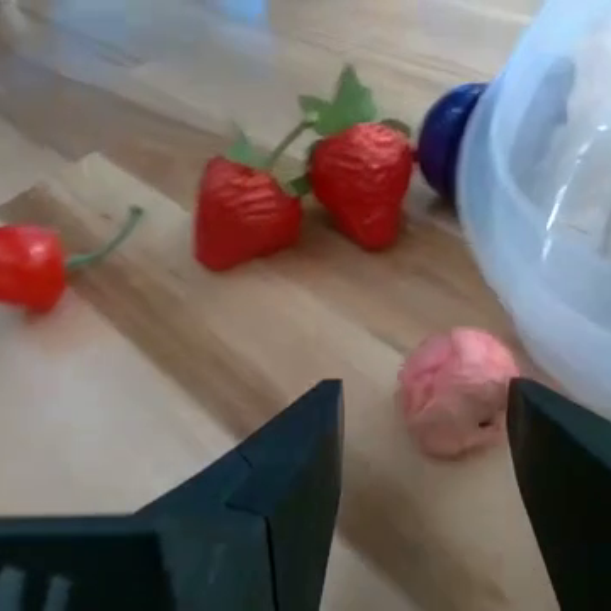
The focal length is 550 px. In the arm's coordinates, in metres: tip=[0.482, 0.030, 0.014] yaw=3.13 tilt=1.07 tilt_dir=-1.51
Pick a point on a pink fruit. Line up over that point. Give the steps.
Pink fruit: at (455, 391)
Going straight down, the gripper lands at: (437, 421)
Offset right in the picture ≈ 0.004 m
Offset up in the picture ≈ 0.005 m
Picture right, in the arm's axes = (cos(yaw), sin(yaw)) = (cos(3.13), sin(3.13)) = (-1.000, 0.012)
Picture up, in the arm's axes = (-sin(yaw), cos(yaw)) = (-0.012, -1.000)
Move = offset right × picture right + offset up × picture up = 0.004 × (-1.000, 0.012) + 0.005 × (-0.012, -1.000) = (-0.004, -0.005) m
Target = tip + move = (0.482, 0.030) + (-0.004, -0.005) = (0.478, 0.025) m
Length of the move = √((-0.004)² + (-0.005)²) = 0.006 m
Already lined up (within 0.02 m)? 0.006 < 0.02, so yes
